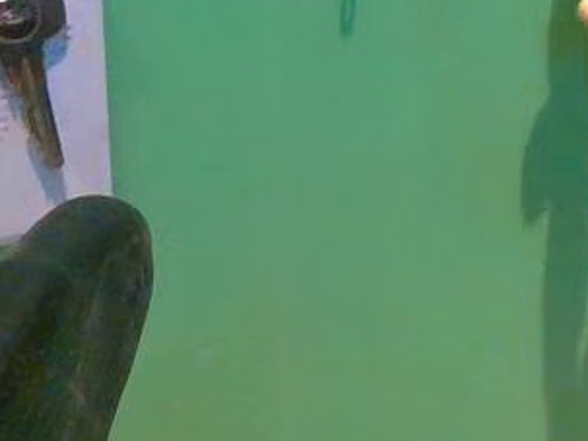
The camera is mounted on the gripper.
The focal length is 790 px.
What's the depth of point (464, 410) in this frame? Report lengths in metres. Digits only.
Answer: 0.357
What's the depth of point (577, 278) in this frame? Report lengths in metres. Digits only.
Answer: 0.326
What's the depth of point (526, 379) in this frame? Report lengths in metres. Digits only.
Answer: 0.354
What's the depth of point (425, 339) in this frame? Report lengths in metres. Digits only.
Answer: 0.325
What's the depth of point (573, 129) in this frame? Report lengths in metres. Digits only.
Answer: 0.282
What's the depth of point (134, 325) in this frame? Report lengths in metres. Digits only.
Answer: 0.097
